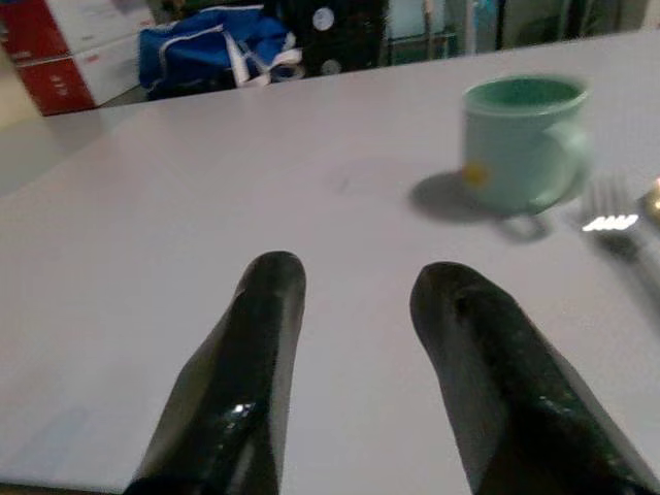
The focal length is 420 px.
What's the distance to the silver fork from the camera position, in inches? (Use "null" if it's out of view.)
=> 10.7 inches.
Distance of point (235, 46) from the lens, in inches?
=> 32.4 inches.
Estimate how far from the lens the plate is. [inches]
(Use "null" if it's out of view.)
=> null
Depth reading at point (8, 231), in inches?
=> 16.5 inches.
